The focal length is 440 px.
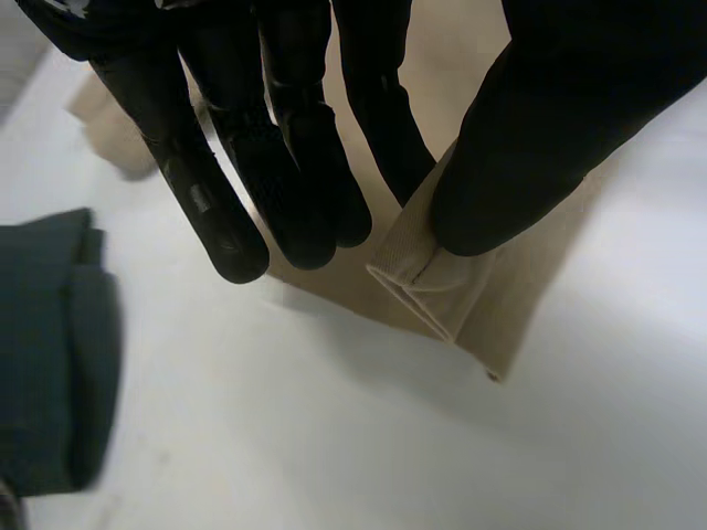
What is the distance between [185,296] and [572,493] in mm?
229

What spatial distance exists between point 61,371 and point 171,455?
9.2 centimetres

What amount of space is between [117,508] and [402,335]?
0.605 ft

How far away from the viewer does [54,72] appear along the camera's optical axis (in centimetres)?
57.0

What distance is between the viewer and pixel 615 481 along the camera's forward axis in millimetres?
150

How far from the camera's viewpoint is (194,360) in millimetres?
248

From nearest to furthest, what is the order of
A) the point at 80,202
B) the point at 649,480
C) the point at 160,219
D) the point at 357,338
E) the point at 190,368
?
the point at 649,480, the point at 357,338, the point at 190,368, the point at 160,219, the point at 80,202

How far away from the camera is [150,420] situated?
0.246m

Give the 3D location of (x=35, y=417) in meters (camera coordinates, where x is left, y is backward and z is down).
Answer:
(0.186, -0.251, 0.087)

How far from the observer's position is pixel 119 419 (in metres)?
0.258

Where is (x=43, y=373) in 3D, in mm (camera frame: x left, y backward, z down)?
(186, -257, 63)

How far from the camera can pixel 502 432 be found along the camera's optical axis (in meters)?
0.169

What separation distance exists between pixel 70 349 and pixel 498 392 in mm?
251

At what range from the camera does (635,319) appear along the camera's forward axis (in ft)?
0.534

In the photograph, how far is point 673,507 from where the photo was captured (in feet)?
0.466

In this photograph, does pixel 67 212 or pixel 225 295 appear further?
pixel 67 212

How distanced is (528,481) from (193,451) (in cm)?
16.3

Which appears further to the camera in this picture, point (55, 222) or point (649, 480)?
point (55, 222)

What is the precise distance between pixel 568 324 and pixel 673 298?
0.124ft

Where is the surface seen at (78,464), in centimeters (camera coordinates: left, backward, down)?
(16.0, -25.0, 11.4)

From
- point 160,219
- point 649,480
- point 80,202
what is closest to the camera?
point 649,480

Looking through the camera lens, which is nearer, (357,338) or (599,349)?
(599,349)

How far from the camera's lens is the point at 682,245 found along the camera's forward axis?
6.51 inches
